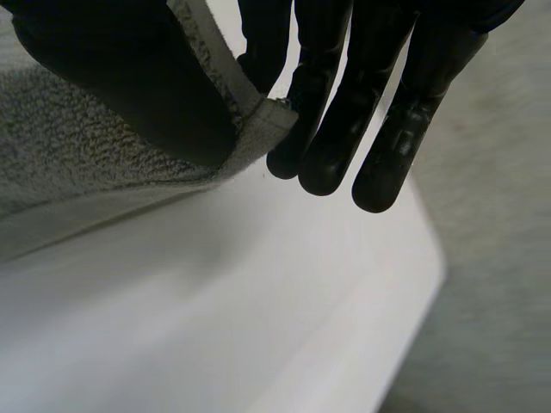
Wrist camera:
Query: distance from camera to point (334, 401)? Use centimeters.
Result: roughly 34.1cm
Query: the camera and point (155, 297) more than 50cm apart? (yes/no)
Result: no
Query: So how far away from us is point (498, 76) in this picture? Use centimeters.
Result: roughly 49.7cm
